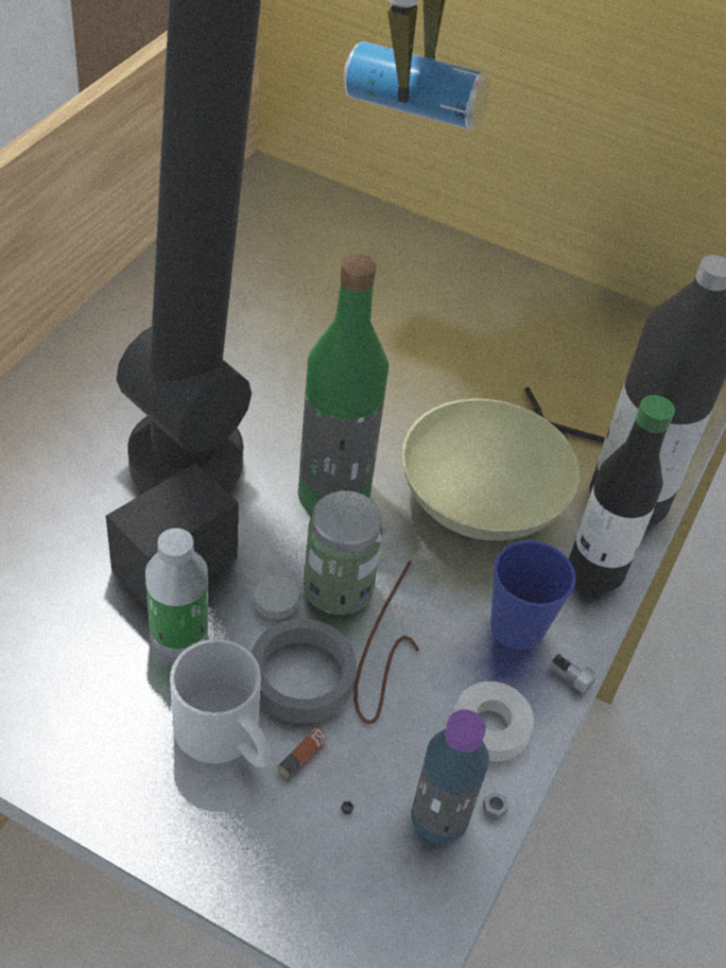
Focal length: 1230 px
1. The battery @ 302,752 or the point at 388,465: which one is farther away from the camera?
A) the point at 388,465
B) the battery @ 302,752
A
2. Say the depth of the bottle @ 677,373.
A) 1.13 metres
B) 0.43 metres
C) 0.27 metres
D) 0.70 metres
A
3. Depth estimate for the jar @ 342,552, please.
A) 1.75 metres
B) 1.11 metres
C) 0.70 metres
B
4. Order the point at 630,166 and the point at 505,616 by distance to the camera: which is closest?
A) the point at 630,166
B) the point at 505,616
B
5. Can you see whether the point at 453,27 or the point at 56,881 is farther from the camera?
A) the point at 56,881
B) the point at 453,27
A
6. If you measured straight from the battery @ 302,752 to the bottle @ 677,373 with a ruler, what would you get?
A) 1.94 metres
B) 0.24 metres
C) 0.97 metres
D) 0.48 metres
D
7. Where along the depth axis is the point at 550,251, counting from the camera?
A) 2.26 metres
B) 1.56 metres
B
